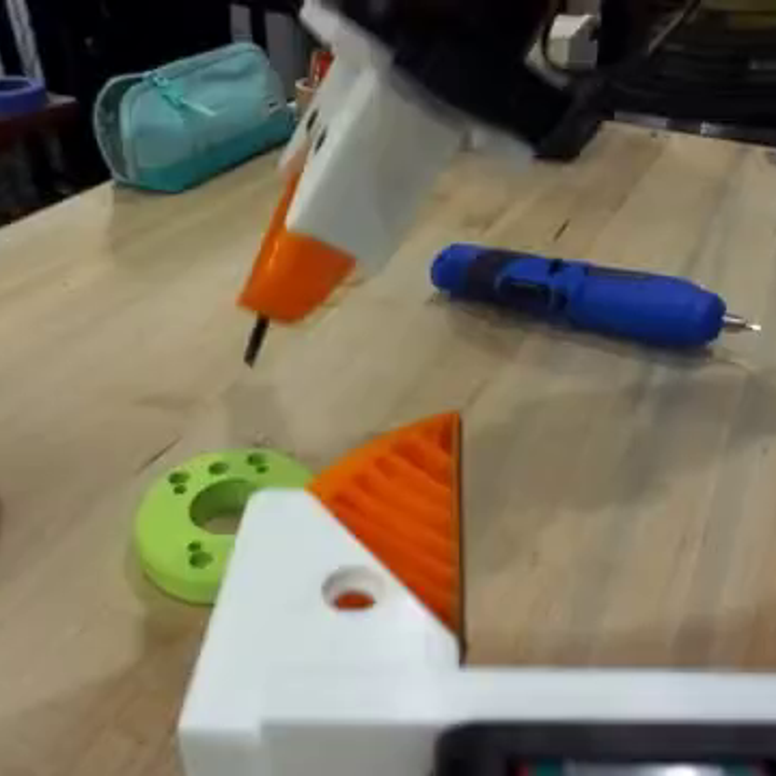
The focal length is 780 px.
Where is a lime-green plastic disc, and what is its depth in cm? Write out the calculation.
Position in the image: (197, 494)
Edge pixels: (151, 581), (258, 449)
Apparent size = √((258 − 151)² + (581 − 449)²) = 170 px
Actual size ≈ 8.5 cm
Depth = focal length × actual size / apparent size = 780 × 8.5 / 170 = 39.0 cm
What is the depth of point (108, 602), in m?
0.345
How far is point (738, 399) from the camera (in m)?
0.485
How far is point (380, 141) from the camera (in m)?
0.224
